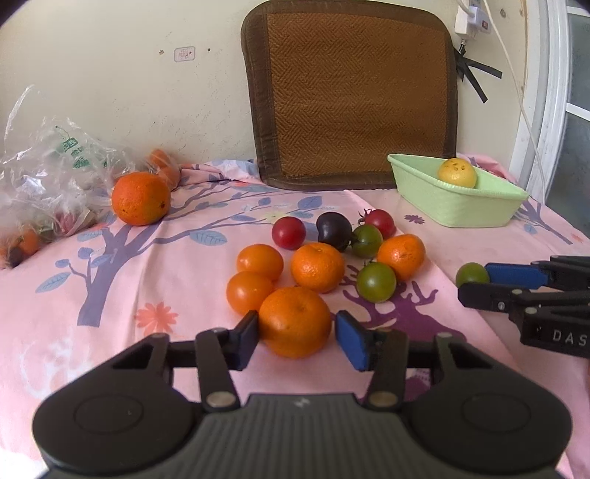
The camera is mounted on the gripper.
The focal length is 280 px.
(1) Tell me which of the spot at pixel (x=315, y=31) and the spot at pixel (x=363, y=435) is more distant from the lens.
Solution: spot at pixel (x=315, y=31)
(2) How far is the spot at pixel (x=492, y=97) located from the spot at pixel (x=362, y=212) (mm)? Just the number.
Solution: 495
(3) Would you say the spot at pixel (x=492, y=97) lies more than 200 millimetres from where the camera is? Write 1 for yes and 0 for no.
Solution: 1
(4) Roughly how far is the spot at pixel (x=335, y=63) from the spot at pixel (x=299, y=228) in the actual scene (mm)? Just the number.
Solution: 311
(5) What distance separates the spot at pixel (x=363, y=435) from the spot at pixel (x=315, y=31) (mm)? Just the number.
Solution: 465
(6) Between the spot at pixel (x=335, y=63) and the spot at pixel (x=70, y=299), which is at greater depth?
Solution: spot at pixel (x=335, y=63)
